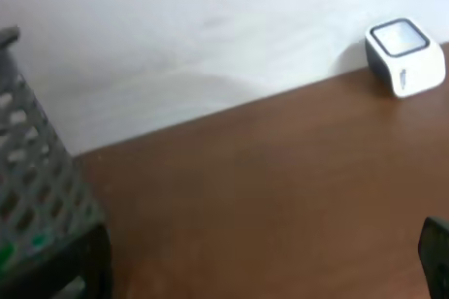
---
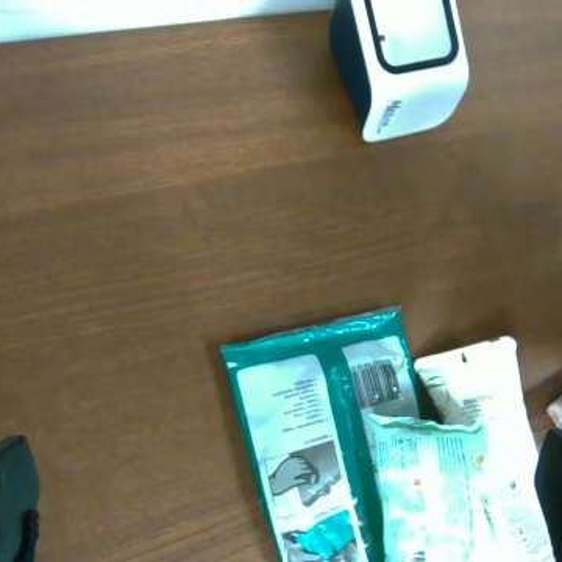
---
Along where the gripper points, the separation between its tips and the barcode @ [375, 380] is 9.2 in.
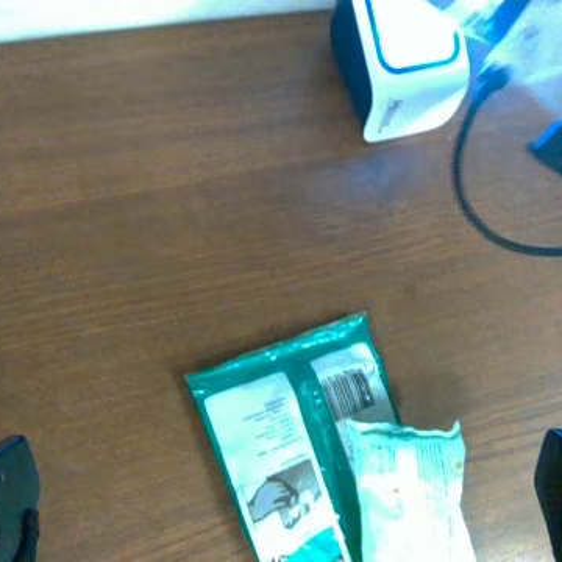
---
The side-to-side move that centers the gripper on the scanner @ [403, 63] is 3.4 in to the right.
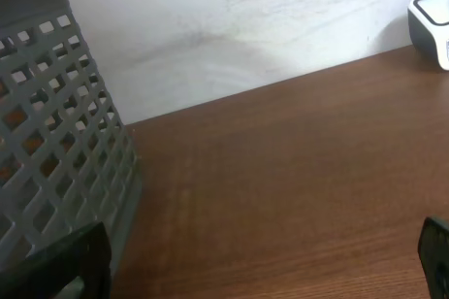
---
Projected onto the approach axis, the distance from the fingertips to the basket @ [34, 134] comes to 6.6 in.
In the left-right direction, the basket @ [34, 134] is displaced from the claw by 7.9 in to the left.
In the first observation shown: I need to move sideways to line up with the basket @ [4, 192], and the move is 9.0 in to the left.
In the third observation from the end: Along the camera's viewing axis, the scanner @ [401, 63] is 15.3 in out.
